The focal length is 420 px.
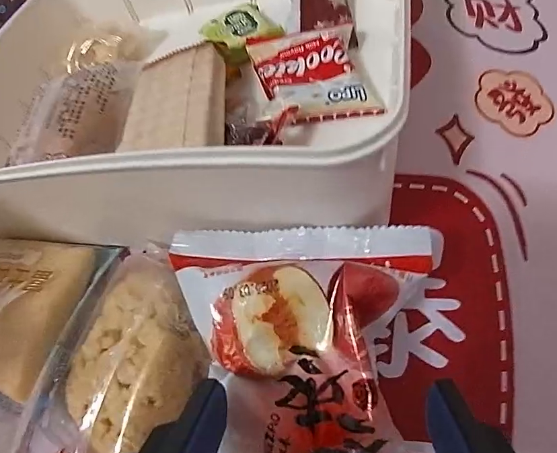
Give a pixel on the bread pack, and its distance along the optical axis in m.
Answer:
[1,321], 0.172 m

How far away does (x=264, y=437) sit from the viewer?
116mm

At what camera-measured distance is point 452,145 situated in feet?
0.655

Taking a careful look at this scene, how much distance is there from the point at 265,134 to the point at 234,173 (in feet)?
0.261

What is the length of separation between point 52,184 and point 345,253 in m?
0.119

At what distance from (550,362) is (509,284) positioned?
0.130 feet

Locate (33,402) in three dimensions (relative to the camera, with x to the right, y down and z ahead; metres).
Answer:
(-0.115, 0.075, 0.152)

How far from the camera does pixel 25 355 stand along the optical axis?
16.3 centimetres

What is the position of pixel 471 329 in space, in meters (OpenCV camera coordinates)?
(0.080, 0.042, 0.154)

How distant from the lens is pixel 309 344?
0.124 meters

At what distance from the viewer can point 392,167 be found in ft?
0.425

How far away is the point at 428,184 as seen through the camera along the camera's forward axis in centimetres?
19.2

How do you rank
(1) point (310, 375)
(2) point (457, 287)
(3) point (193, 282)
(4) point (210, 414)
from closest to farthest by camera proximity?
(4) point (210, 414) → (1) point (310, 375) → (3) point (193, 282) → (2) point (457, 287)

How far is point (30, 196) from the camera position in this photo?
16.8cm

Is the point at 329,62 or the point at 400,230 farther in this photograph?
the point at 329,62

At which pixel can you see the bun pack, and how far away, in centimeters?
[310, 375], 12.0 centimeters

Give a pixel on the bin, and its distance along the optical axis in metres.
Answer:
(162, 183), 0.137 metres

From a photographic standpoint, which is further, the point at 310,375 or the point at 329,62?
the point at 329,62

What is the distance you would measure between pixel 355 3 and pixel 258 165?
0.758 ft

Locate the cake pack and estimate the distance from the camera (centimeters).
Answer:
[128, 355], 15.5 centimeters

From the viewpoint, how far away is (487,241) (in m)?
0.171
